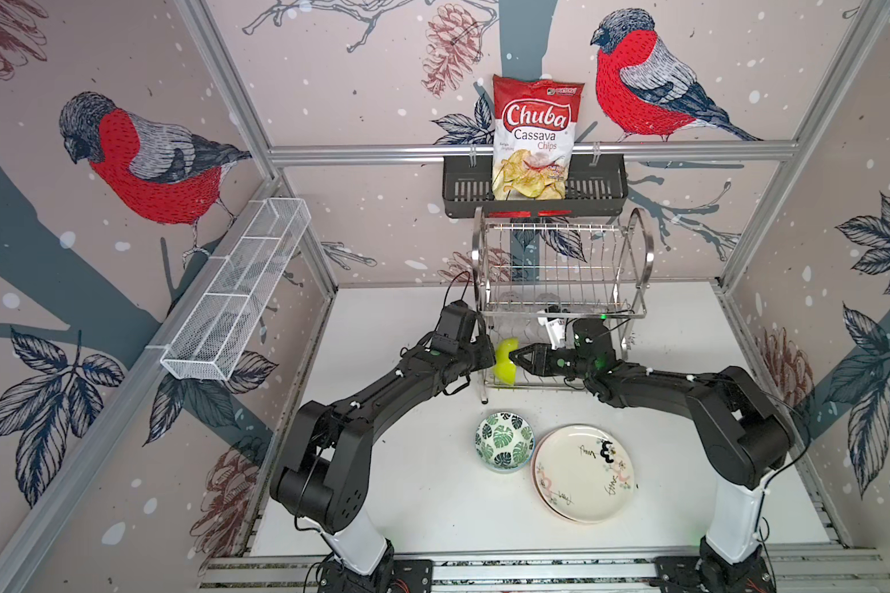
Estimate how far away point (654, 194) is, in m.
1.058
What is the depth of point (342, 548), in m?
0.553
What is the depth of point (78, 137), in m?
0.561
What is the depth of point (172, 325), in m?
0.671
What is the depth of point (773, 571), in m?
0.743
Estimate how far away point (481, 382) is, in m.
0.929
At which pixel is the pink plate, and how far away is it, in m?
(535, 482), 0.825 m
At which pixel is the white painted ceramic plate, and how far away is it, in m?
(583, 474), 0.845 m
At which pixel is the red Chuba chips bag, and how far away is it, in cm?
(534, 120), 84.4 cm
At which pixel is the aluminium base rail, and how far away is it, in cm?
(624, 580), 75.5 cm
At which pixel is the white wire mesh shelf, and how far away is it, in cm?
(209, 344), 70.8 cm
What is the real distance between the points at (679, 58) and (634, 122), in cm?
14.0
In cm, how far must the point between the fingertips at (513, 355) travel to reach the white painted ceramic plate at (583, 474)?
28.3
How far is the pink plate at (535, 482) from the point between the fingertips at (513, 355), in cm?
26.4
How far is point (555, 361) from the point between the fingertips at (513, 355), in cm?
11.6
